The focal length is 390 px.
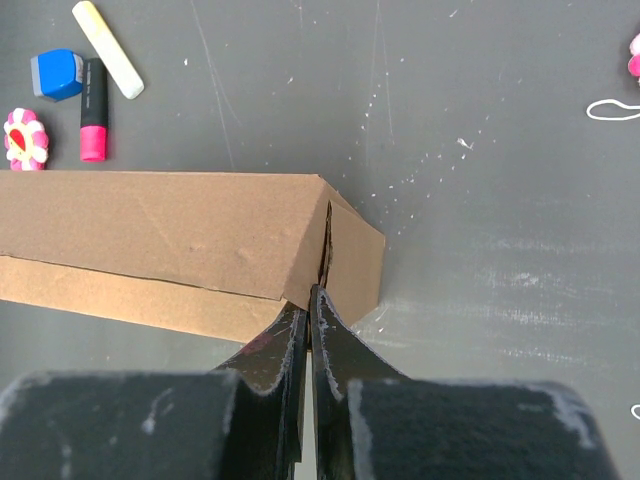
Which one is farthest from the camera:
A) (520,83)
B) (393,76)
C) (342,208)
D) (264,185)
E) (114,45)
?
(114,45)

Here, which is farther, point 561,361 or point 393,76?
point 393,76

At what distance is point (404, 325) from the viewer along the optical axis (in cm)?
31.8

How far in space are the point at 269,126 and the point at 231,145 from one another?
0.134 feet

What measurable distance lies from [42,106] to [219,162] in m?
0.235

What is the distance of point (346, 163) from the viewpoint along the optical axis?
335 mm

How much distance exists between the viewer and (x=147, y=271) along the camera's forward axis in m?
0.155

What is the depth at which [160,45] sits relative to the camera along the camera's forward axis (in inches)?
15.34

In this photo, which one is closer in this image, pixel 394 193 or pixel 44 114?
pixel 394 193

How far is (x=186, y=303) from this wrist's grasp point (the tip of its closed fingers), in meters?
0.050

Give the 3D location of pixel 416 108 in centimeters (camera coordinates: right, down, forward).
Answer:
(7.9, -11.0, 32.0)

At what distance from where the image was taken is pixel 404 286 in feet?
1.047

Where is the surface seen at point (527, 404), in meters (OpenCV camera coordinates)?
(0.017, 0.013, 0.032)

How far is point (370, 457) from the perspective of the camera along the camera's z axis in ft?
0.099

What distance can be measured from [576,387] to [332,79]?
12.21 inches

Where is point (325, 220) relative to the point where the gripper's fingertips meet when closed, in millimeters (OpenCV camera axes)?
(6, -29, 9)

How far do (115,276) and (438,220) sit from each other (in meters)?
0.236

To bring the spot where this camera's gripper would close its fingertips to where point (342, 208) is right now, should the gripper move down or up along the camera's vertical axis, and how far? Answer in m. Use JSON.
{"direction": "up", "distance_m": 0.036}

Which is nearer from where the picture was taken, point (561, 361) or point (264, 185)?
point (264, 185)

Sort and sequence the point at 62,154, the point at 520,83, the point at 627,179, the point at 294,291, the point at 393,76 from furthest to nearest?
the point at 62,154, the point at 393,76, the point at 520,83, the point at 627,179, the point at 294,291

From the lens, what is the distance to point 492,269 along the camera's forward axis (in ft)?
0.989

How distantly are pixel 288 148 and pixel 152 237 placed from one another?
21.0 cm

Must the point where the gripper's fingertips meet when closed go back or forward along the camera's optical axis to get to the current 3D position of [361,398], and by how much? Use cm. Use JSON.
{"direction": "back", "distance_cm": 11.6}

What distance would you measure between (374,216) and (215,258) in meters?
0.201

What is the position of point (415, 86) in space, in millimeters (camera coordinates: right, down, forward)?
(78, -129, 320)

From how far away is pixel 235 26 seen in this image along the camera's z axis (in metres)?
0.367

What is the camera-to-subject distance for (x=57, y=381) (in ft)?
0.109
